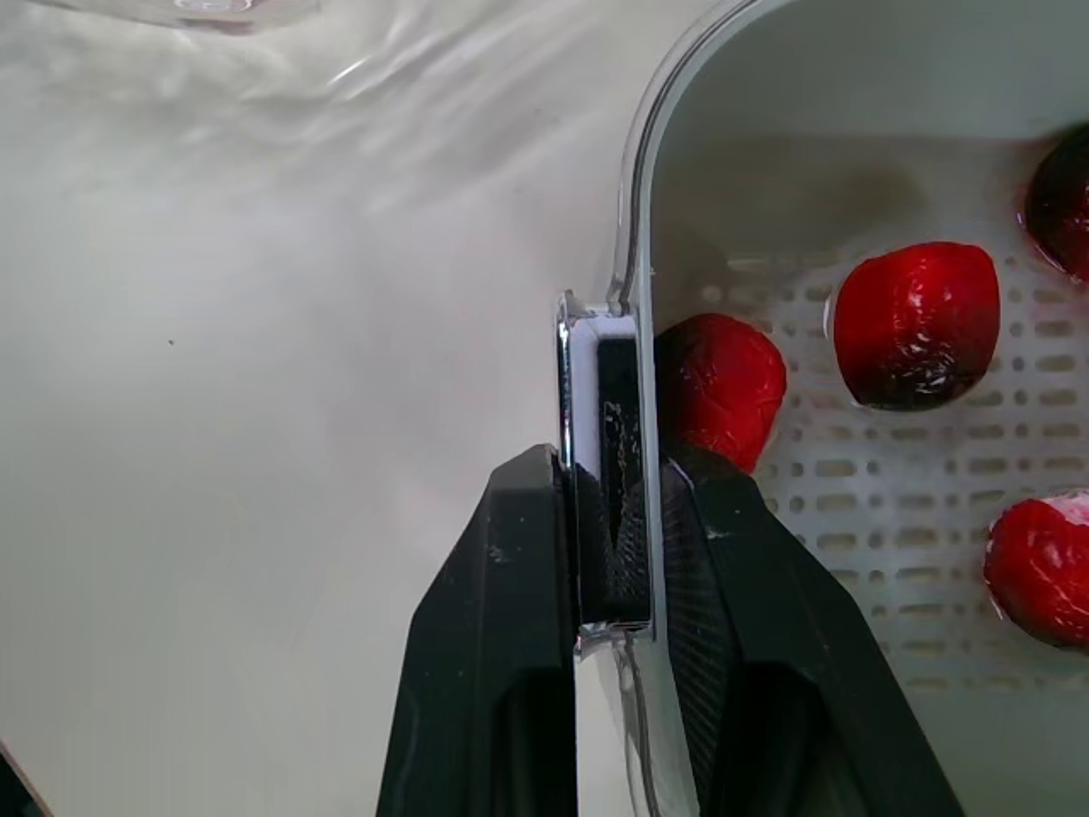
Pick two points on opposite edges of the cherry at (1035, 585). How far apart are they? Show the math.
Actual span ≈ 2.8 cm
Edge pixels: (1035, 499), (1035, 637)
Span in the image = 637 − 499 = 138 px
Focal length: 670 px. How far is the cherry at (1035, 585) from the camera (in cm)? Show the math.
Depth = focal length × actual span ÷ span in the image = 670 × 2.8 ÷ 138 = 13.6 cm
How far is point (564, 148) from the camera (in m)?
0.17
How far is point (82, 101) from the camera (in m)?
0.16
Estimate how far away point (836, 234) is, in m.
0.14
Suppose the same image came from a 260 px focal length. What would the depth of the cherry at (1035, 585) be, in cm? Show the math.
Depth = focal length × actual span ÷ span in the image = 260 × 2.8 ÷ 138 = 5.3 cm
